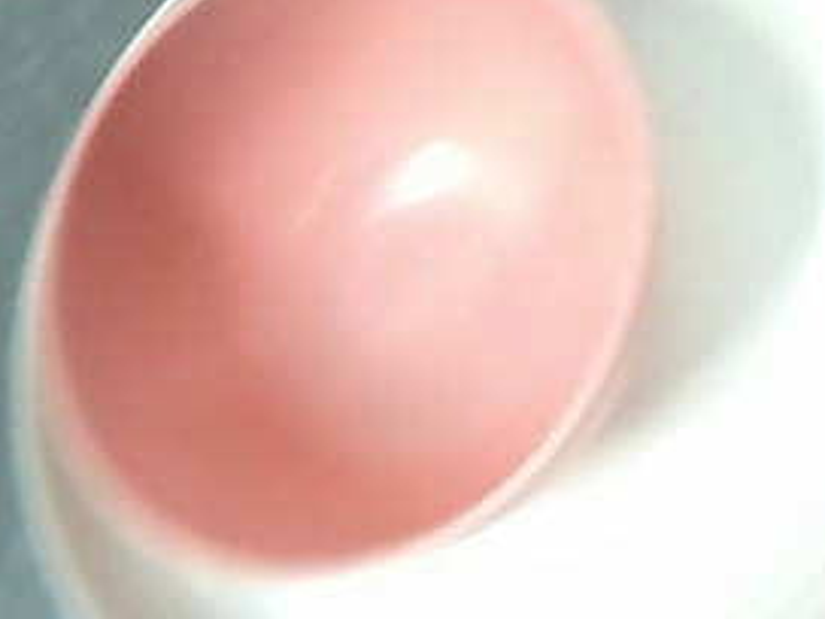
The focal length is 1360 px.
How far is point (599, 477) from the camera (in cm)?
27.4
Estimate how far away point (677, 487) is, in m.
0.269
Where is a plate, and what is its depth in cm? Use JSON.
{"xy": [805, 323], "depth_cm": 26.7}
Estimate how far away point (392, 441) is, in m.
0.285
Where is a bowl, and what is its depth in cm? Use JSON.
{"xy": [356, 244], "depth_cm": 30.4}
